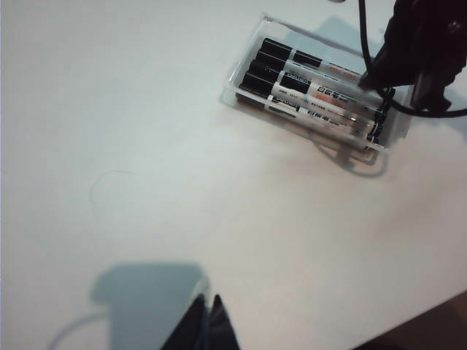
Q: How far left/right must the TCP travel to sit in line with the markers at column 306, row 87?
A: Should be 7 cm right.
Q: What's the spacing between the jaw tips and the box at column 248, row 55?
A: I estimate 29 cm.
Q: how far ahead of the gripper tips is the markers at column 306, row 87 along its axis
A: 26 cm or so.
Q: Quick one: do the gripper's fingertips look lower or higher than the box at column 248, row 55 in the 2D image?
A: In the 2D image, the gripper's fingertips appear lower than the box at column 248, row 55.
